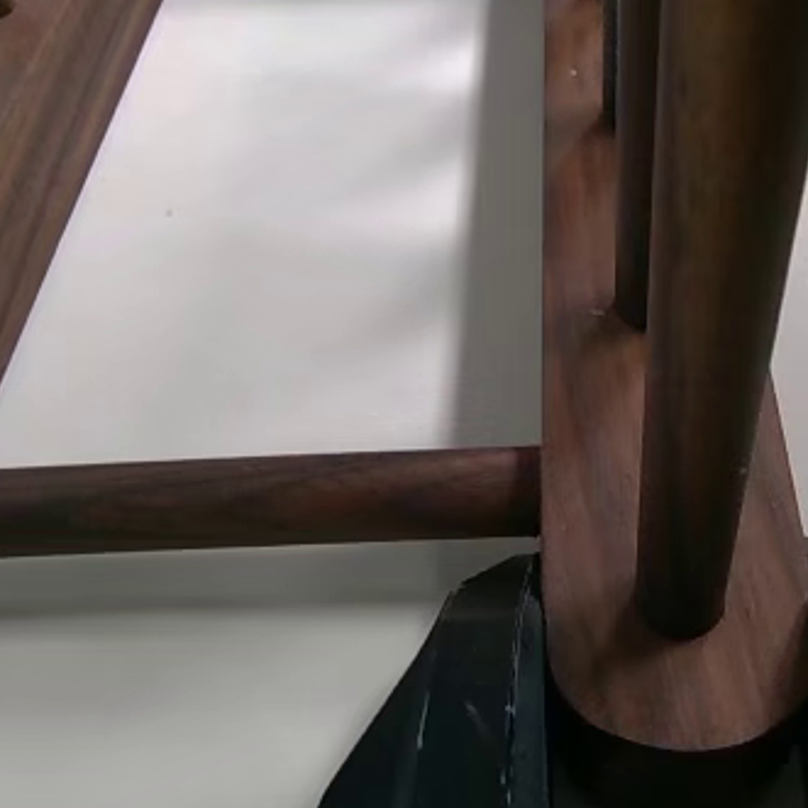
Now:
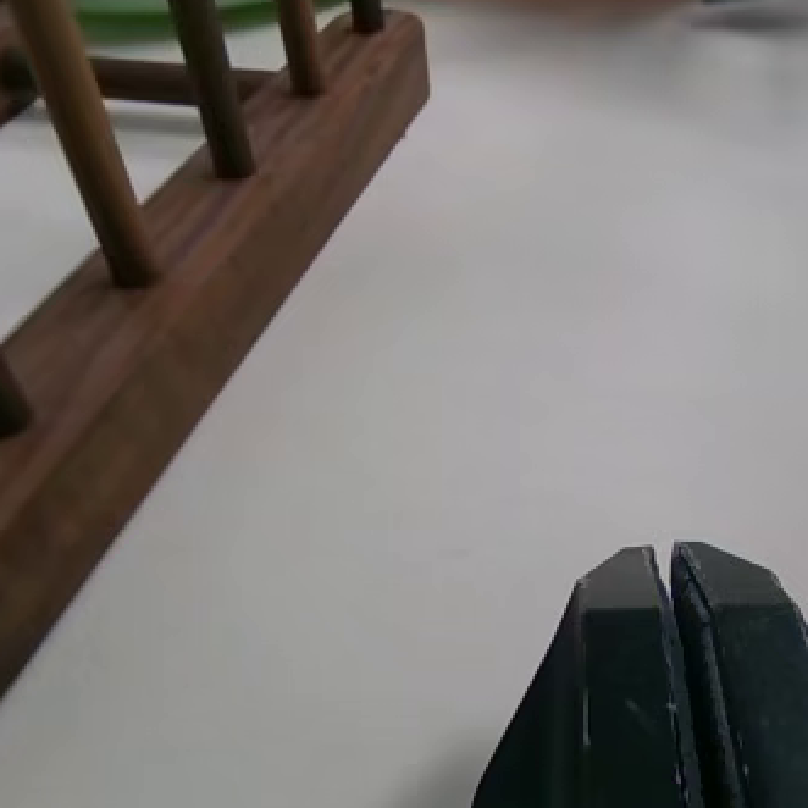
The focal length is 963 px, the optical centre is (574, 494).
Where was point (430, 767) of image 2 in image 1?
hidden
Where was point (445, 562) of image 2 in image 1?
hidden
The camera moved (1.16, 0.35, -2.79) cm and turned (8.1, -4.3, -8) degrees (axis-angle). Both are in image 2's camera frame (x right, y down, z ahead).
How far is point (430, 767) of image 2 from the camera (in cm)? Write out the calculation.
In image 1: hidden, so can't triangulate
Estimated depth ≈ 12.1 cm
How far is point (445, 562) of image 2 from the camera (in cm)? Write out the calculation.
In image 1: hidden, so can't triangulate
Estimated depth ≈ 14.4 cm
